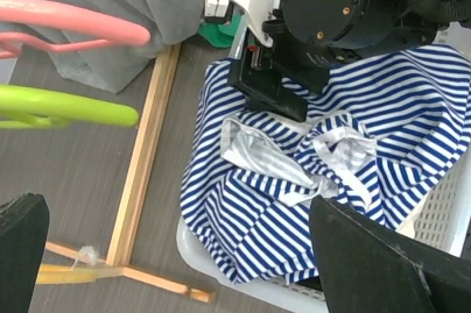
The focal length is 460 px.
Hey, if I nudge the gripper 400 millimetres forward, are the fingertips going to end up short of the striped cloth at (389, 125)? Answer in JSON.
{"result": false}
To drag the striped cloth at (389, 125) across to the white basket at (441, 225), does it go up or down in the image? Answer in JSON.
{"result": "down"}
Should the striped cloth at (389, 125) be moved right or left so that it lands in the horizontal middle of the photo? Answer in JSON.
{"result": "left"}
